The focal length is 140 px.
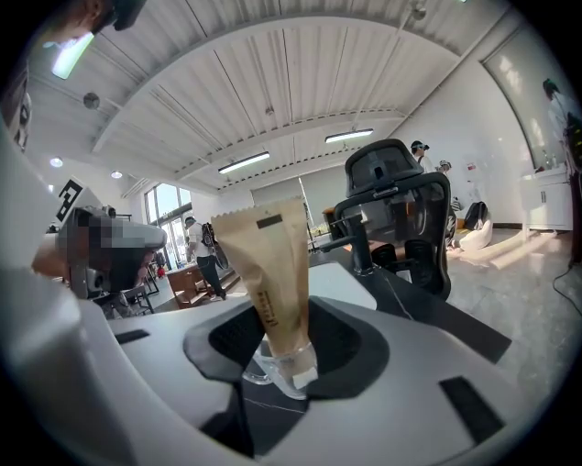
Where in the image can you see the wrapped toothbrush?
(272, 273)

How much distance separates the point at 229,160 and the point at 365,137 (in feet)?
12.080

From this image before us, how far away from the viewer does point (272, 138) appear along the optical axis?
237.0 cm

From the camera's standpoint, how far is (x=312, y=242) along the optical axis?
12.685 feet

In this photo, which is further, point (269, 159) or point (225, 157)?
point (269, 159)

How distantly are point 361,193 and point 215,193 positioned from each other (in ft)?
15.068

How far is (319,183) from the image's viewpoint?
3985mm

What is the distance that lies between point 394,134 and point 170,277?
6.068m

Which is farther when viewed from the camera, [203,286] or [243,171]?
[243,171]

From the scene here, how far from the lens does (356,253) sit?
41.1 cm

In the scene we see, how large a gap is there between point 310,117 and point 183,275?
3.777 meters

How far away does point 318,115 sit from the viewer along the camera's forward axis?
2167mm

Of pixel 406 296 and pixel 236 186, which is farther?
pixel 236 186

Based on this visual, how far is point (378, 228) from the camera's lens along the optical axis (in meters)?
0.569

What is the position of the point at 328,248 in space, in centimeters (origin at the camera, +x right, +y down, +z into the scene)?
(11.2, 4.5, 40.3)

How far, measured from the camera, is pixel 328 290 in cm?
39.9

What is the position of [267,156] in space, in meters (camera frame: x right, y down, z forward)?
(-0.500, -1.601, 2.650)

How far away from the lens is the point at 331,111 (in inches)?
82.74
